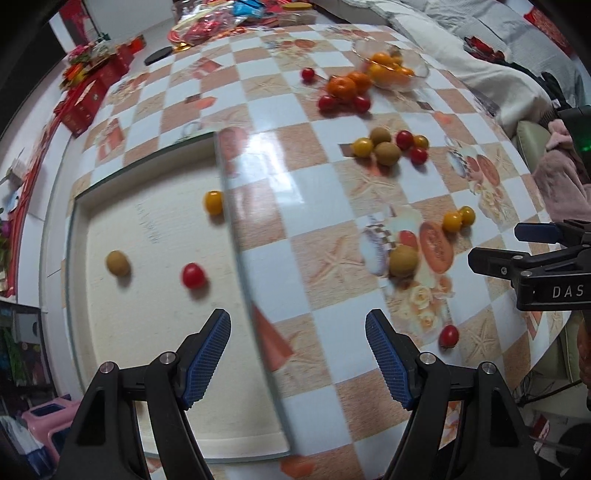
In this image, which is closer: the spot at (x=252, y=64) or the spot at (x=301, y=163)?

The spot at (x=301, y=163).

Between the spot at (x=148, y=148) and the spot at (x=290, y=439), which is further from where the shot was taken?

The spot at (x=148, y=148).

How far is the spot at (x=239, y=311) from me, looking through this camera?

0.178 m.

How far off is the spot at (x=239, y=127) from whoever took this picture?

0.232 m.

The spot at (x=257, y=85) — depth?

0.256 m.

Estimate the true distance between the spot at (x=239, y=311) and the spot at (x=252, y=64).

0.371 m.

Estimate the distance that separates the spot at (x=239, y=127) and the spot at (x=148, y=148).

0.129 m.

